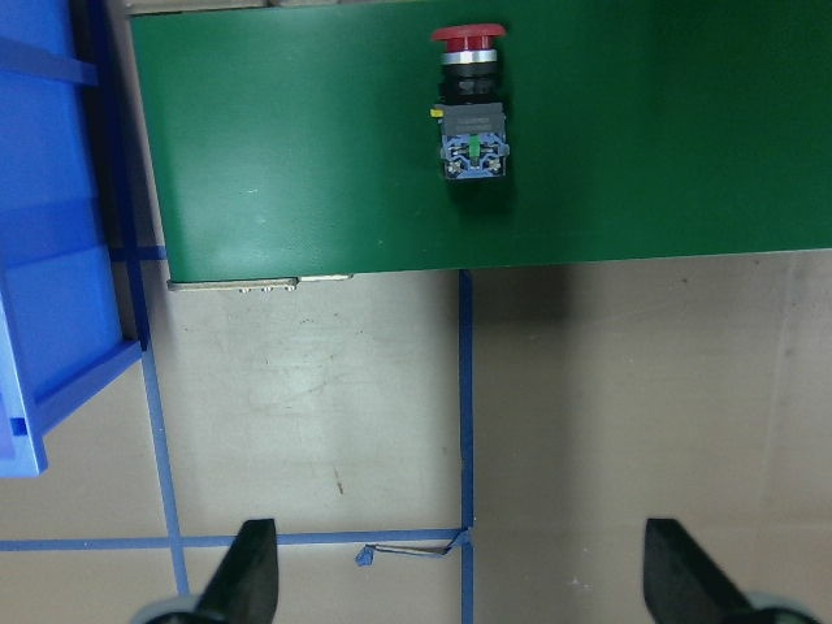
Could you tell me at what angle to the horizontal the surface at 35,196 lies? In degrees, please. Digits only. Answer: 88
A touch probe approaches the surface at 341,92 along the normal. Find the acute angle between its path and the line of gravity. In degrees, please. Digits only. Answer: 3
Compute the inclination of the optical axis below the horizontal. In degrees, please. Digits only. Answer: 75
